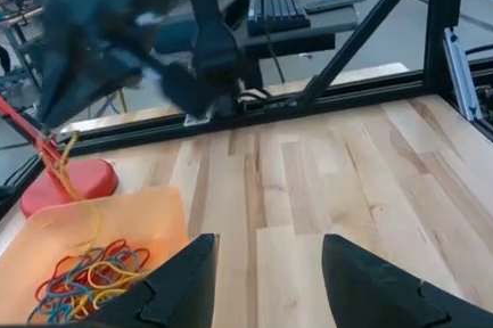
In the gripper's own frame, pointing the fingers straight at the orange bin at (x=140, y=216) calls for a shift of 126 mm left and 130 mm down.
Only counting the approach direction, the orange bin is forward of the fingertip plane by 305 mm.
